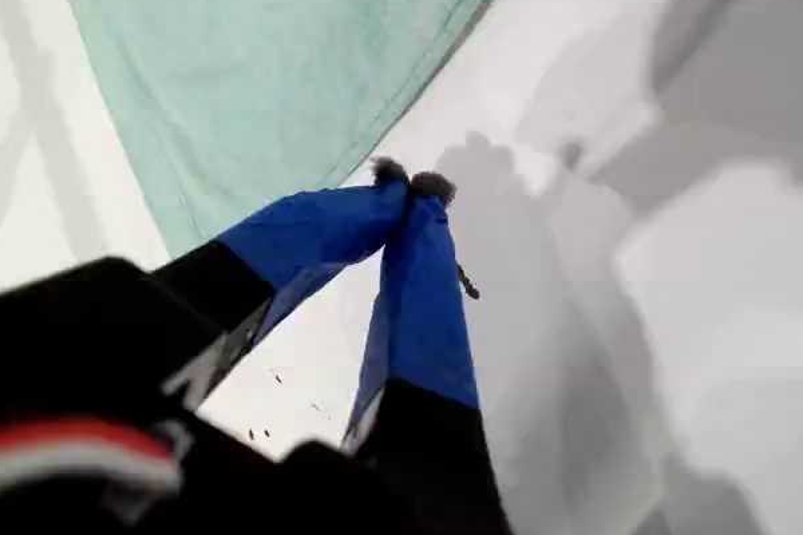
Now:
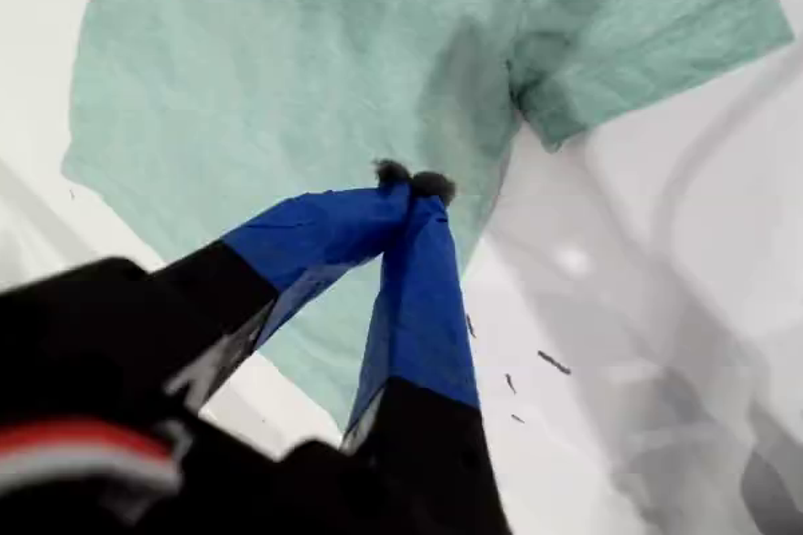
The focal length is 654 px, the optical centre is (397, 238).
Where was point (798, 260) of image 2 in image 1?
out of view
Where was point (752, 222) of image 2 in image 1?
out of view
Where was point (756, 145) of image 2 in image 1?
out of view
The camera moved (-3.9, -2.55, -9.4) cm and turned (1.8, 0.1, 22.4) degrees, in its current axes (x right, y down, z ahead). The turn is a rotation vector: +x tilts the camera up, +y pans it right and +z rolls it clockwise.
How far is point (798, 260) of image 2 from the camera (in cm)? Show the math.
Match in image 1: out of view, so can't triangulate
Depth ≈ 21.6 cm
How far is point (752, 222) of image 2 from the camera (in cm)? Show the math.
Match in image 1: out of view, so can't triangulate
Depth ≈ 21.8 cm
